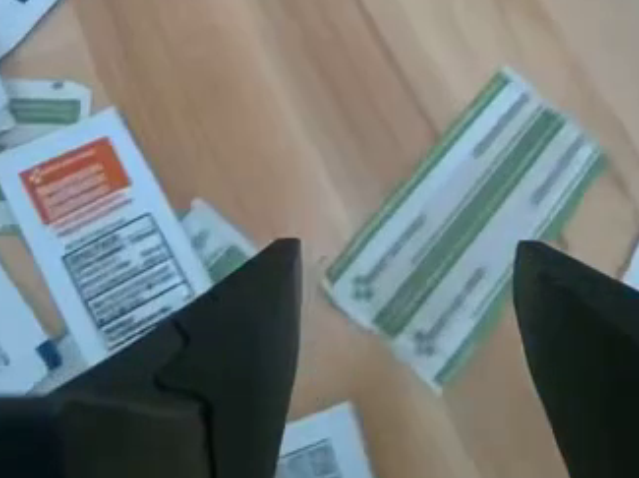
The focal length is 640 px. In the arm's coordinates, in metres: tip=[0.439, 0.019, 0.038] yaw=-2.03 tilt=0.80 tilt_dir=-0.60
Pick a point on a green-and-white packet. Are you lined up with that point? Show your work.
Green-and-white packet: pixel (419, 274)
Going straight down, the gripper lands at: (362, 315)
Offset right in the picture ≈ 0.015 m
Offset up in the picture ≈ 0.011 m
Picture right, in the arm's axes = (cos(yaw), sin(yaw)) = (cos(-2.03), sin(-2.03)) = (-0.443, -0.896)
Picture up, in the arm's axes = (-sin(yaw), cos(yaw)) = (0.896, -0.443)
Move = offset right × picture right + offset up × picture up = 0.015 × (-0.443, -0.896) + 0.011 × (0.896, -0.443) = (0.003, -0.018) m
New position = tip + move = (0.439, 0.019) + (0.003, -0.018) = (0.442, 0.001) m
Distance to move = √(0.003² + (-0.018)²) = 0.018 m
Lined up (within 0.02 m)? 0.018 < 0.02, so yes
